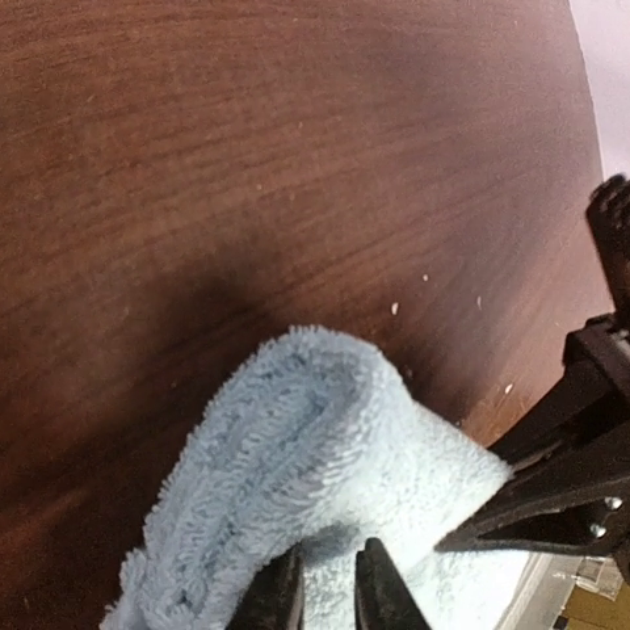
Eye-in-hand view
Question: distance from fingertips to the towel located at (314, 449)? Use inches. Leave out the unit.
Answer: 1.3

